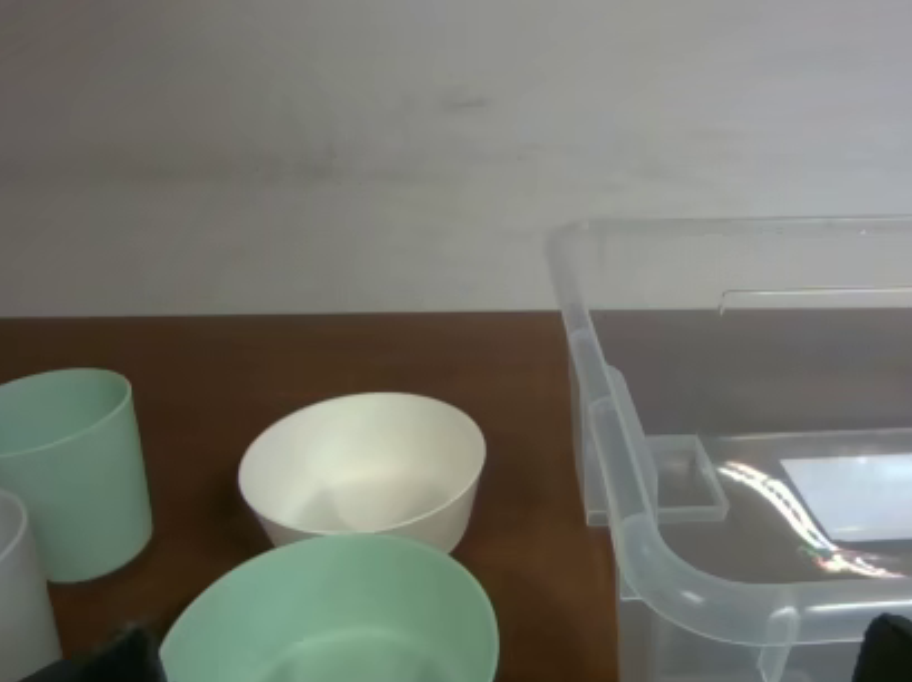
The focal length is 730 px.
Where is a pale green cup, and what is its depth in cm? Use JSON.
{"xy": [79, 486], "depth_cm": 31.7}
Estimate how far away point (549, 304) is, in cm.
63.3
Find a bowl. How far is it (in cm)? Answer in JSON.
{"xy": [366, 466], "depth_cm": 40.4}
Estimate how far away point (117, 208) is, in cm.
59.6
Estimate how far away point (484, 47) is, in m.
0.532
